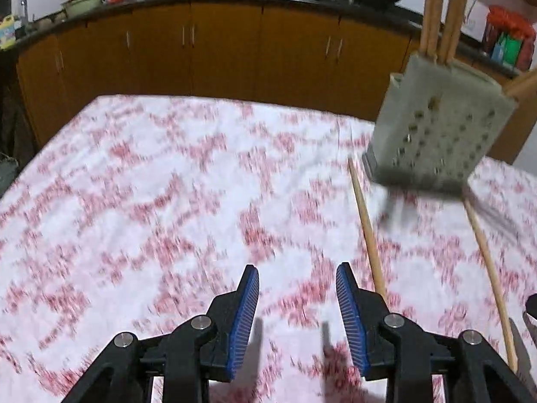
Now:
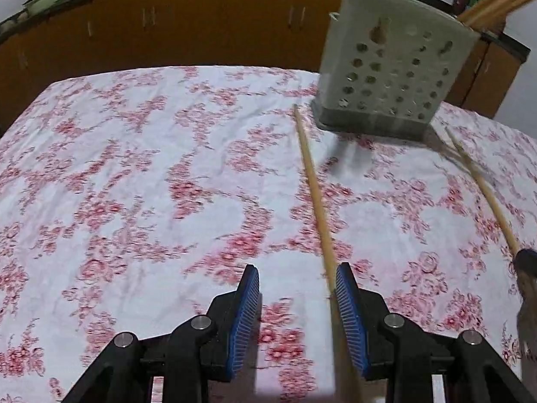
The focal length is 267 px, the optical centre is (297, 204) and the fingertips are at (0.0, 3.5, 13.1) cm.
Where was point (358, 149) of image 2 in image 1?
[405, 205]
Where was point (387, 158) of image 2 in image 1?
[429, 214]
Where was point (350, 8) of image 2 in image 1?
[413, 79]
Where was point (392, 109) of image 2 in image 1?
[436, 169]
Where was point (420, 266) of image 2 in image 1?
[453, 313]
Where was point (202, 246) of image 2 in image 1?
[275, 290]
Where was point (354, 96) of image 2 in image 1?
[406, 156]
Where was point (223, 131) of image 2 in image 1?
[287, 179]
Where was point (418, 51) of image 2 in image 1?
[465, 118]
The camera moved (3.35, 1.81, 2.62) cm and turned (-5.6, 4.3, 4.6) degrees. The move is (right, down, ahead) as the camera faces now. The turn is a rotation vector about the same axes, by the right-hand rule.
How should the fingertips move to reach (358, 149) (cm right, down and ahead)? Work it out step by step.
Same point in image 1: (405, 205)
Lens distortion: too large to triangulate
Depth ~ 23.7 cm
Right of the camera ~ 5.6 cm
Down from the camera ~ -5.0 cm
From the fingertips = (right, down, depth) - fingertips = (5.6, -5.0, 23.7) - (0.0, 3.5, 13.1) = (5.6, -8.5, 10.6) cm
Would closing now pinch that exact spot? no
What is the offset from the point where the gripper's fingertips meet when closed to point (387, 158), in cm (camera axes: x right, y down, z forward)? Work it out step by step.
Same point in image 1: (429, 214)
Lens distortion: too large to triangulate
Depth ~ 23.7 cm
Right of the camera ~ 8.4 cm
Down from the camera ~ -4.3 cm
From the fingertips = (right, down, depth) - fingertips = (8.4, -4.3, 23.7) - (0.0, 3.5, 13.1) = (8.4, -7.8, 10.6) cm
Would closing now pinch that exact spot? no
